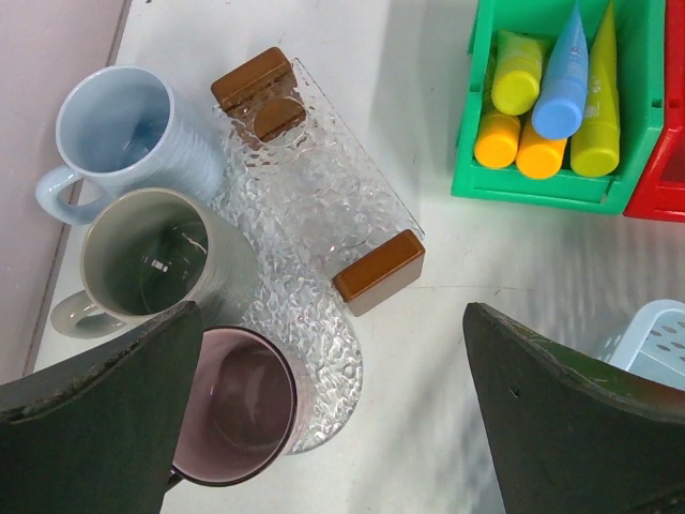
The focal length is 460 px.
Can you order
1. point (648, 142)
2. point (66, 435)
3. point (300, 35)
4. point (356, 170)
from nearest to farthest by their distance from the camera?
point (66, 435) → point (648, 142) → point (356, 170) → point (300, 35)

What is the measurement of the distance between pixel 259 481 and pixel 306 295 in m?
0.141

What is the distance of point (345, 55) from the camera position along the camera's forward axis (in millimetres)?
418

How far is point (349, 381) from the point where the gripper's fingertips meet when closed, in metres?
0.209

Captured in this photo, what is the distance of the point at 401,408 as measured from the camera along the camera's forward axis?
33.6 centimetres

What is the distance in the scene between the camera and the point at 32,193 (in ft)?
1.363

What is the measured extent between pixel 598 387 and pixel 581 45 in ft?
1.069

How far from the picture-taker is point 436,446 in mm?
327

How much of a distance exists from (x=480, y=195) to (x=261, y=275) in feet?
0.593

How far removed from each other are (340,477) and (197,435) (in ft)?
0.349

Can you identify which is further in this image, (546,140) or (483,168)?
(483,168)

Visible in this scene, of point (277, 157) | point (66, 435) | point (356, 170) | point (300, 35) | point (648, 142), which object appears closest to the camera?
point (66, 435)

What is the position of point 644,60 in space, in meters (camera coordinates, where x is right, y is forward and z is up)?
(0.200, 0.304, 0.130)

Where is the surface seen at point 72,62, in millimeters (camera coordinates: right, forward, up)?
(-267, 447, 192)

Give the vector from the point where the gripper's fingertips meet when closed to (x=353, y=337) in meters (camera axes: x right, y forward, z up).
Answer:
(0.012, 0.203, -0.042)

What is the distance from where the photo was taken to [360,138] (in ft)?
1.302

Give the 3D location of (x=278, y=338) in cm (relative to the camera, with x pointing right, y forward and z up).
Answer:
(-5.0, 35.7, -6.4)

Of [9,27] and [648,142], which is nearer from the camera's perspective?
[648,142]

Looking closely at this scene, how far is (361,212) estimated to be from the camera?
1.166ft

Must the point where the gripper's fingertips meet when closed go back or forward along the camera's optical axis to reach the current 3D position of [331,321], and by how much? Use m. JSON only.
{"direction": "forward", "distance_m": 0.208}

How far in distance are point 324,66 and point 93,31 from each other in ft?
0.845

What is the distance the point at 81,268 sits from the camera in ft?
0.947

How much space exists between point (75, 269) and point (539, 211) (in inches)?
15.34

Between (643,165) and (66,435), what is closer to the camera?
(66,435)

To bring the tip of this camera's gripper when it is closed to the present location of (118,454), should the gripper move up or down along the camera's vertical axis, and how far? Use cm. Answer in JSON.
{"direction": "down", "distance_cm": 2.1}

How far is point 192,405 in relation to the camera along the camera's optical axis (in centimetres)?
30.9

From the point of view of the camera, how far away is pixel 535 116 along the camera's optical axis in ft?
0.949
